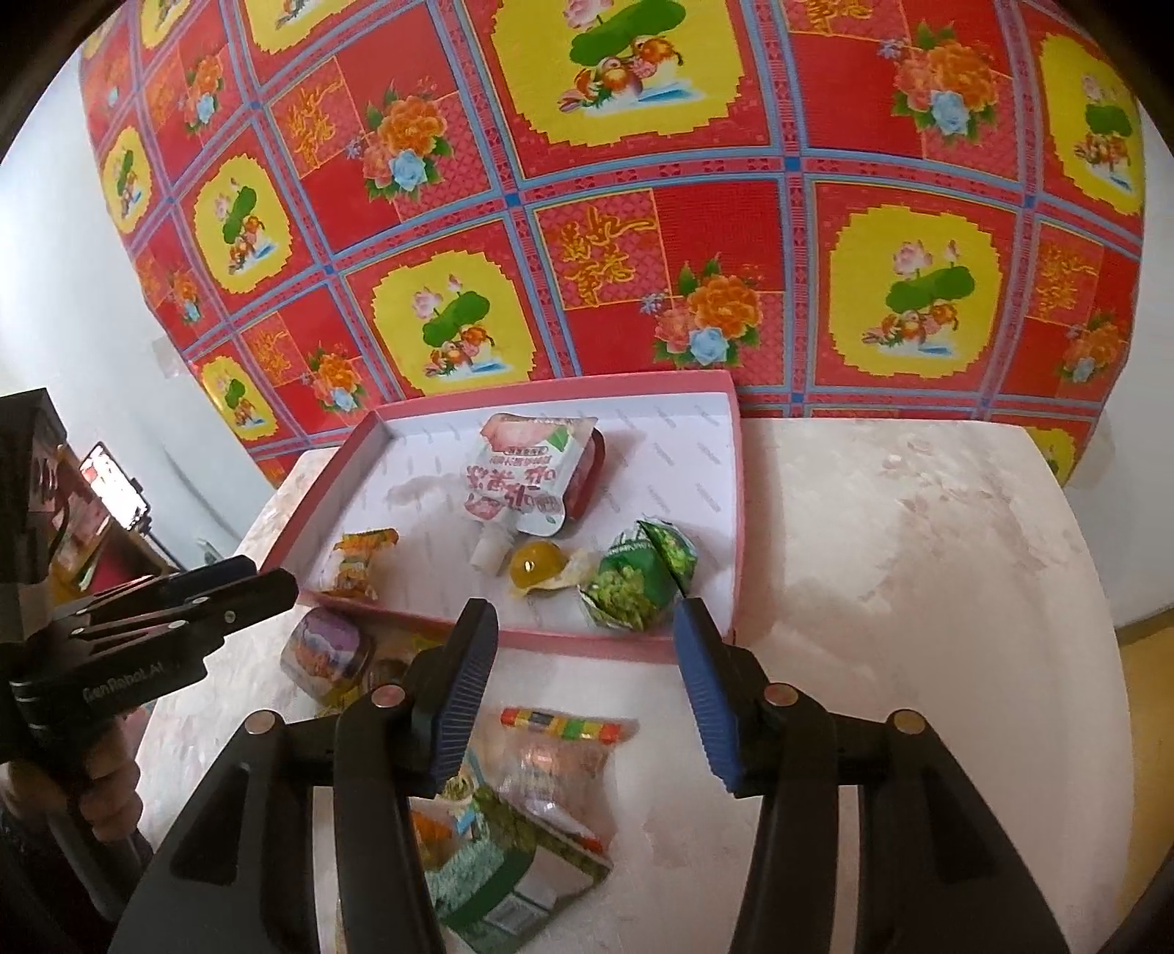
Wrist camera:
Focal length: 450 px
Operator: Guess how far the green pea packet at (646,571) is from the lens. (Unit: inches) Number only.
Robot: 6.7
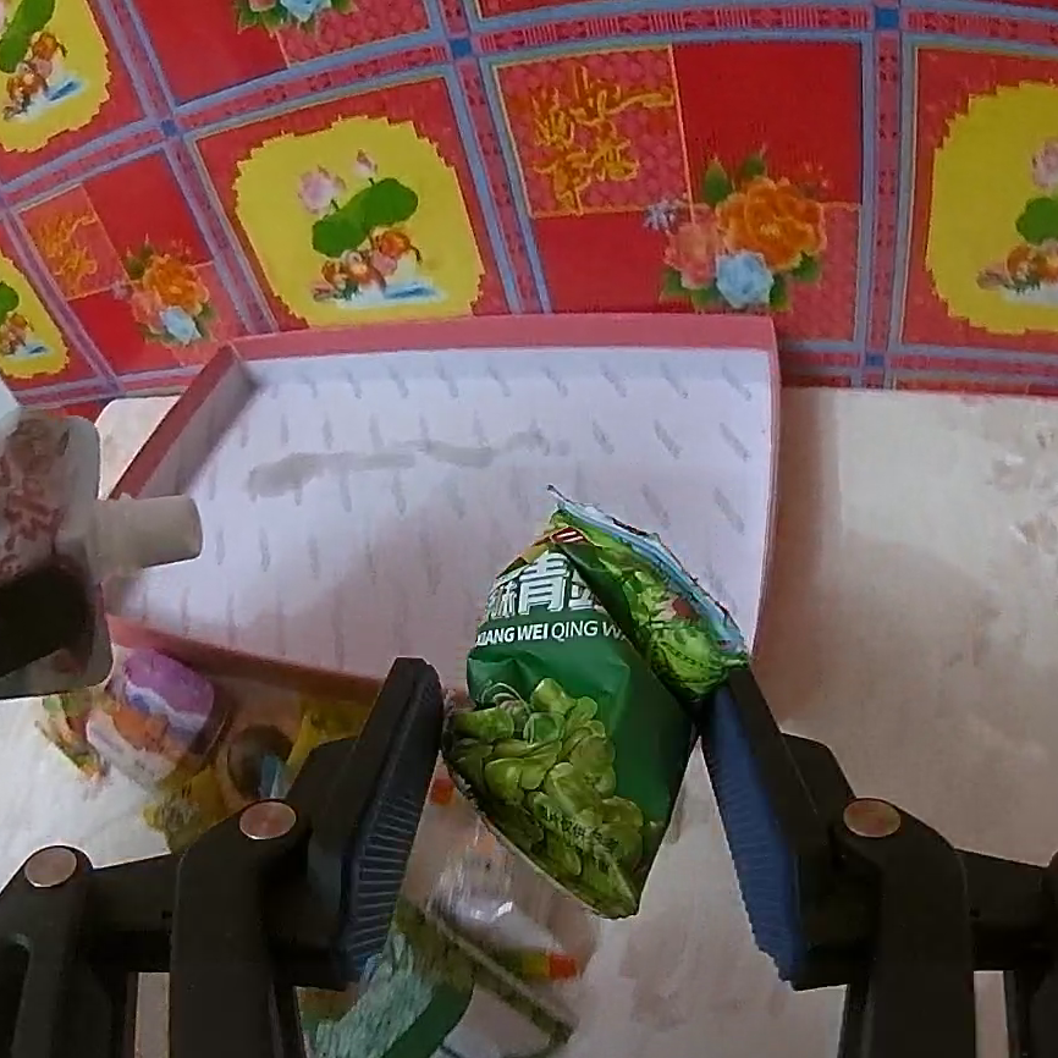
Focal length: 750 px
Operator: Guess how far the green pea snack packet at (596,653) is from the lens. (Unit: inches) Number only.
Robot: 4.1
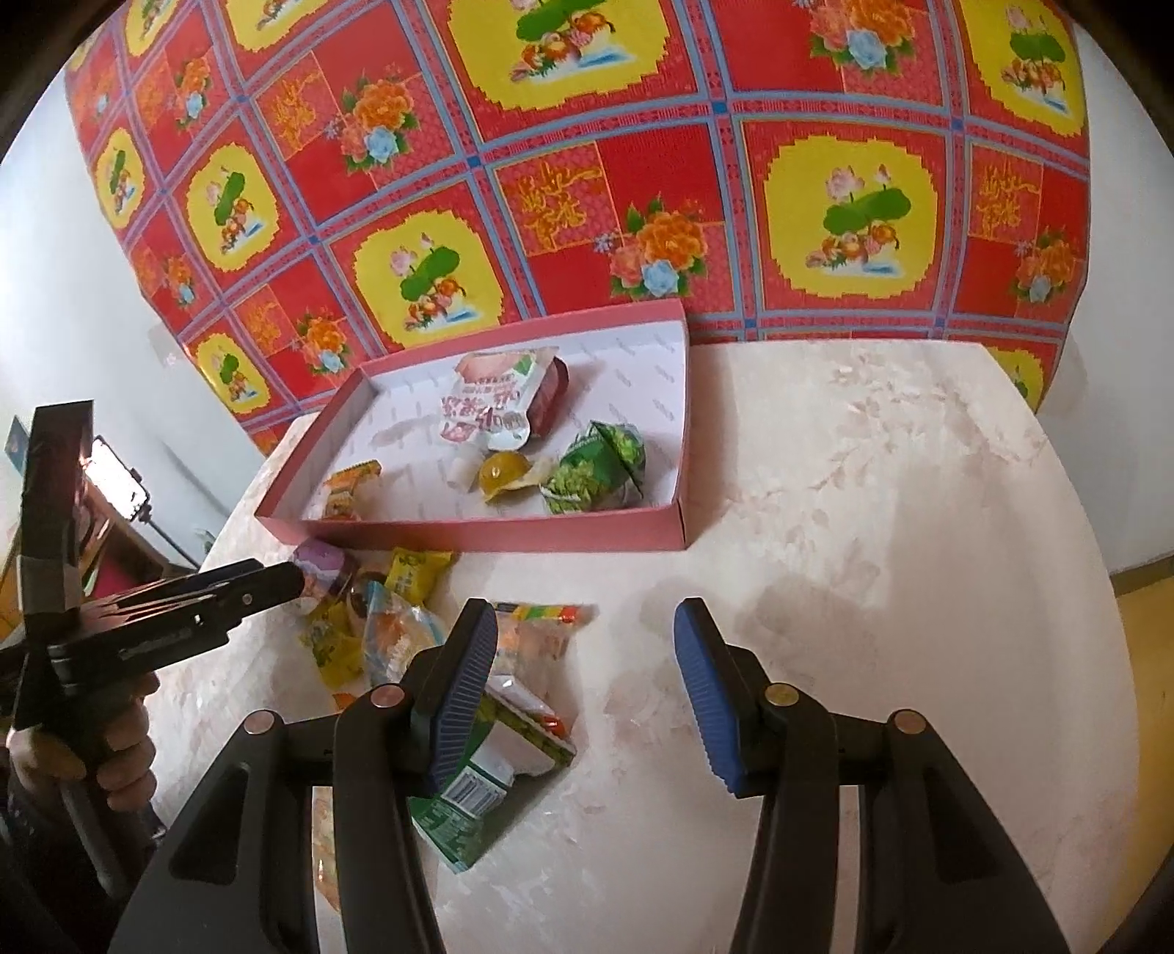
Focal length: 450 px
Operator: Guess how far the green pea packet at (601,468) is from the lens. (Unit: inches) Number only.
Robot: 7.3
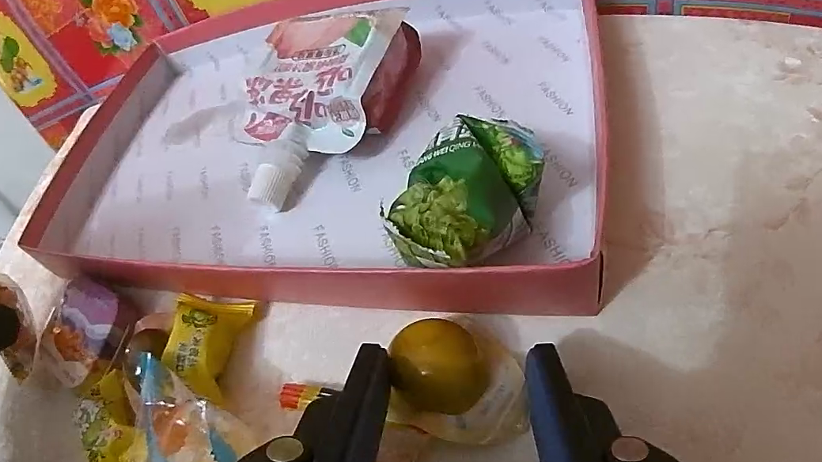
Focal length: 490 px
Operator: Guess how far the green pea packet is from the lens. (Unit: inches) Number only.
Robot: 5.0
